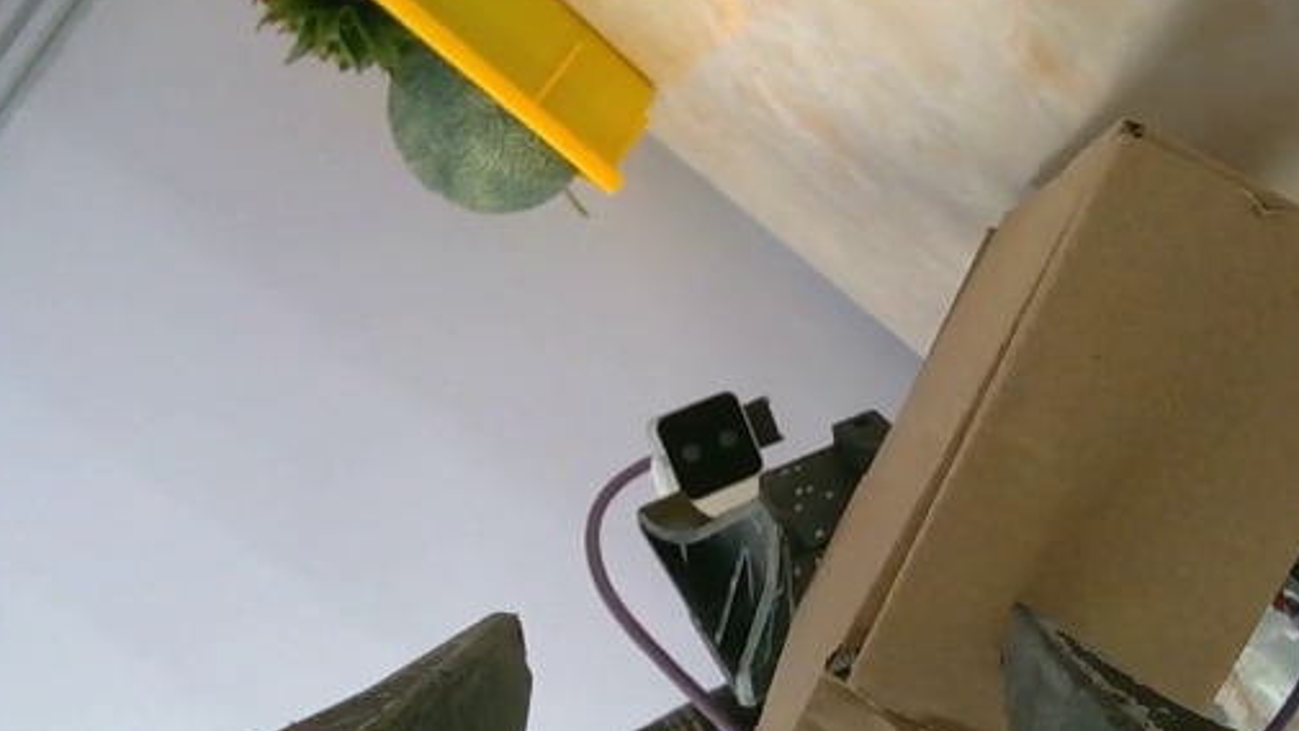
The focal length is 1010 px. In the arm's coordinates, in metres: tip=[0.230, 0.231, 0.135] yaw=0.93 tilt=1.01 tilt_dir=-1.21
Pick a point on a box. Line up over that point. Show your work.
Box: at (1166, 361)
Where the gripper would land: (1020, 338)
Offset right in the image ≈ 0.018 m
Offset up in the image ≈ 0.002 m
Image right, in the arm's axes = (cos(yaw), sin(yaw)) = (cos(0.93), sin(0.93)) = (0.598, 0.802)
Image up, in the arm's axes = (-sin(yaw), cos(yaw)) = (-0.802, 0.598)
Move = offset right × image right + offset up × image up = 0.018 × (0.598, 0.802) + 0.002 × (-0.802, 0.598) = (0.009, 0.016) m
New position = tip + move = (0.230, 0.231) + (0.009, 0.016) = (0.239, 0.247) m
Length of the move = √(0.009² + 0.016²) = 0.018 m
Lined up before moving (within 0.02 m)? 0.018 < 0.02, so yes
